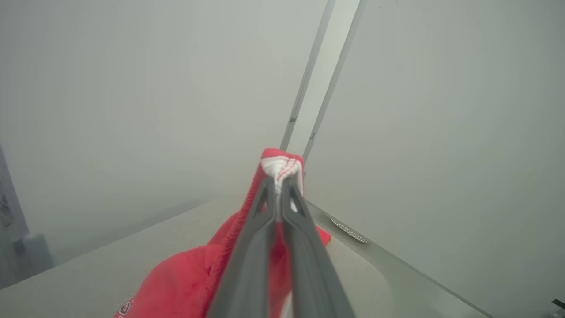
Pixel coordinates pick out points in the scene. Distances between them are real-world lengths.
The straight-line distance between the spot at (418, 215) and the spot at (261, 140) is 29.2 in.
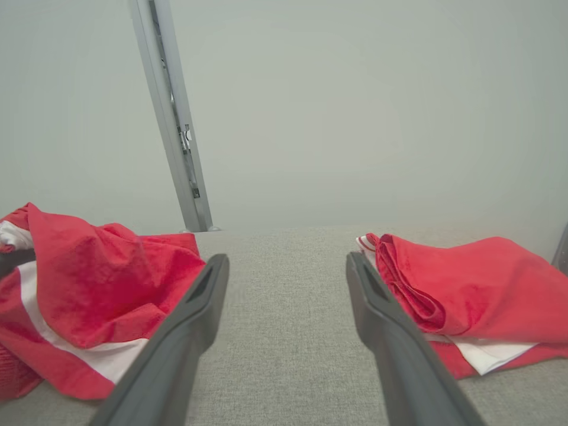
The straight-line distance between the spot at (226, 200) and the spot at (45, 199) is 18.1 in.
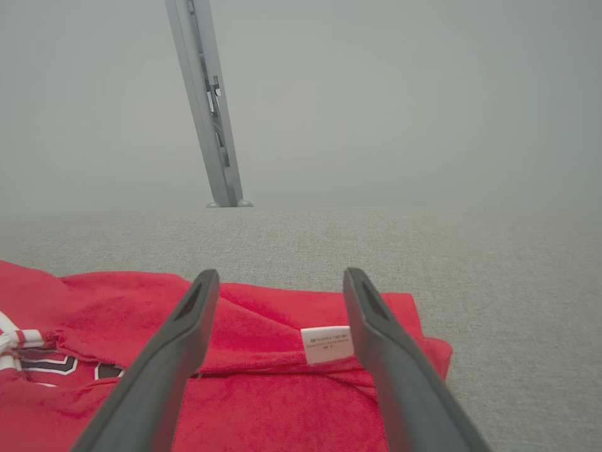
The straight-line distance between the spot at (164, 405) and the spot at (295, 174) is 24.9 in.
